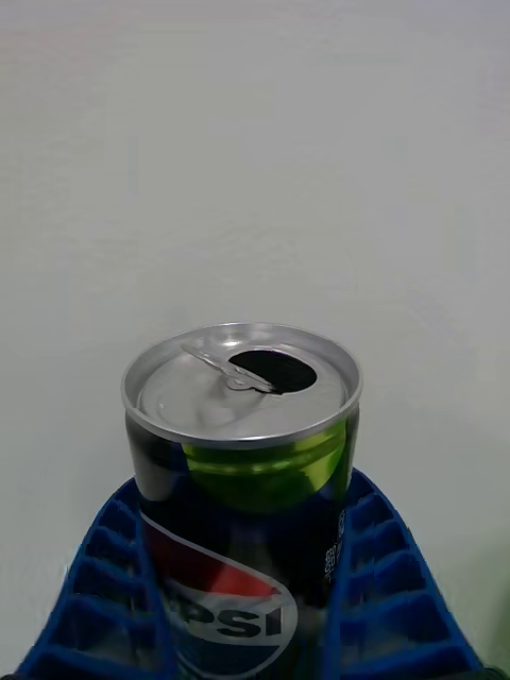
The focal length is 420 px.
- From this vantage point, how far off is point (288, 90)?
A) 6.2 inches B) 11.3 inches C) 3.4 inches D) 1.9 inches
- A
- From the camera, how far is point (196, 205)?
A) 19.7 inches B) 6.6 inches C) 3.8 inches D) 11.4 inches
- B
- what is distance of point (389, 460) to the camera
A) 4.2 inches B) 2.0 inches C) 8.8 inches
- C
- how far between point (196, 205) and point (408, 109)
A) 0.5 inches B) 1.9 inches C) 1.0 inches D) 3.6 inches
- D
